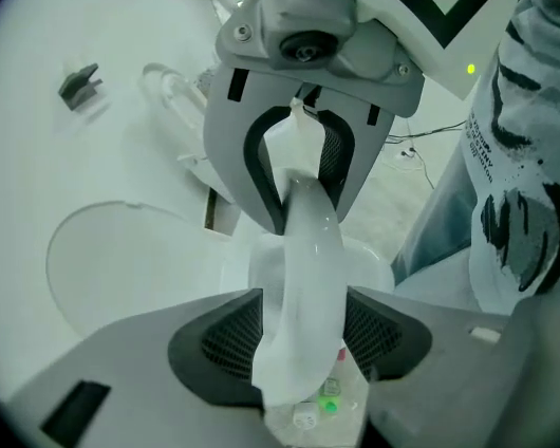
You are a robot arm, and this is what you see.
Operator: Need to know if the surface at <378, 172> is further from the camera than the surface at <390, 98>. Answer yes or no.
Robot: yes
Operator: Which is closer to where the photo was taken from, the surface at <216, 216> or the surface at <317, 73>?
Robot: surface at <317, 73>
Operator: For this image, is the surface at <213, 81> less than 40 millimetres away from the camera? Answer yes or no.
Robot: no
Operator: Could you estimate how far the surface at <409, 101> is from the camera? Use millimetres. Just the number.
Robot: 63
